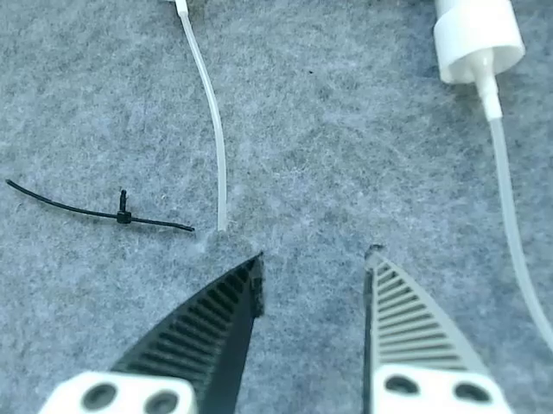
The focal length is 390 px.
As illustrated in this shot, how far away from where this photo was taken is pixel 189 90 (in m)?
0.17

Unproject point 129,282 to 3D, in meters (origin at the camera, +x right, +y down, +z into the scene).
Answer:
(-0.063, 0.033, 0.168)

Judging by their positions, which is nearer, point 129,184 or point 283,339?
point 283,339

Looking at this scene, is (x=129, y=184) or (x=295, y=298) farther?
(x=129, y=184)

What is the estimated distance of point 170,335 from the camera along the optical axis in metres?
0.09

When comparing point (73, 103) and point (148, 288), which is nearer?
point (148, 288)

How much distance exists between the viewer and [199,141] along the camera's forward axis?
0.533 ft

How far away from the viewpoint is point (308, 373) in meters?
0.14

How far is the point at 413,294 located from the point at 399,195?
0.04 m

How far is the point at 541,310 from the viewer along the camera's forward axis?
0.12 metres

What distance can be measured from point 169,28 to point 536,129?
0.15 m

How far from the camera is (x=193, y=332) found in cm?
9.4

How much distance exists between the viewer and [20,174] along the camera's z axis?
197 mm

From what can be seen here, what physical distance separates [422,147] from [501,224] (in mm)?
34

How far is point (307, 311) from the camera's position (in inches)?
5.52

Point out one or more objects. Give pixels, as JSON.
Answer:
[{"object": "black cable tie", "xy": [123, 217]}]

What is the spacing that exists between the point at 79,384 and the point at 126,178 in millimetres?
113

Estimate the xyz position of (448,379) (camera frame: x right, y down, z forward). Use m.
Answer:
(0.032, 0.032, 0.073)
